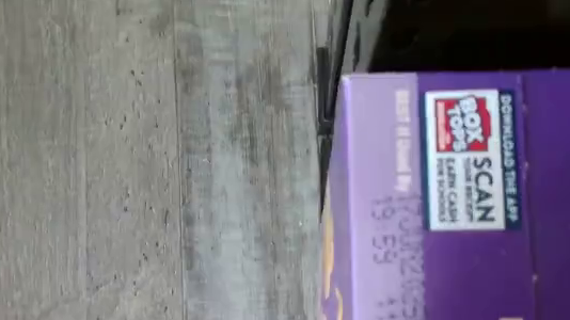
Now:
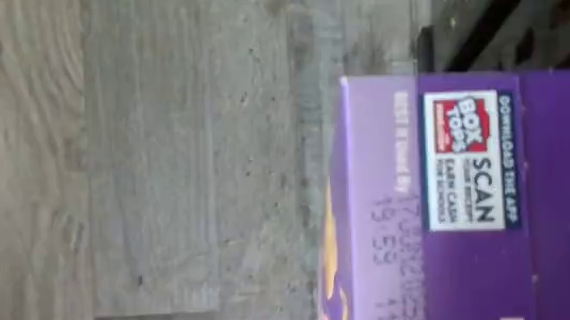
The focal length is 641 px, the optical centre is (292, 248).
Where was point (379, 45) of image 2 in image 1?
[276, 68]
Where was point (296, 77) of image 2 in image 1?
[182, 102]
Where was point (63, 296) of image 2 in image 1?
out of view
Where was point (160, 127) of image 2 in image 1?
[26, 156]
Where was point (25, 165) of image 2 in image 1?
out of view
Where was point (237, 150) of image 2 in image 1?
[113, 183]
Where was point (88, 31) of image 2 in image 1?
out of view
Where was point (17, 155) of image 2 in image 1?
out of view
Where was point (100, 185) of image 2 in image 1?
out of view
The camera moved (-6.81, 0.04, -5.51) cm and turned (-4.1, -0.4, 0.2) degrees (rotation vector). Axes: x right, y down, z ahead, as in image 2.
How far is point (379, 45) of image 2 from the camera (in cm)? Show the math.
Match in image 1: (276, 68)
Lens distortion: small
Without the rotation = (276, 68) rotated by (4.1, 0.4, -0.2) degrees = (279, 17)
Shift in x = 279 - 379 = -100 px
Pixels from centre = 279 - 292 = -13 px
Depth = (focal length × move right - pixels from centre × move ahead) / shift = (641 × (-6.81) - (-13) × (-5.51)) / (-100) = (-4365.21 - 71.63) / (-100) = -4436.84 / (-100) = 44.4 cm
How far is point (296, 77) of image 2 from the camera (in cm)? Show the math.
Match in image 1: (182, 102)
Lens distortion: small
Without the rotation = (182, 102) rotated by (4.1, 0.4, -0.2) degrees = (184, 53)
Shift in x = 184 - 296 = -112 px
Pixels from centre = 184 - 292 = -108 px
Depth = (focal length × move right - pixels from centre × move ahead) / shift = (641 × (-6.81) - (-108) × (-5.51)) / (-112) = (-4365.21 - 595.08) / (-112) = -4960.29 / (-112) = 44.3 cm
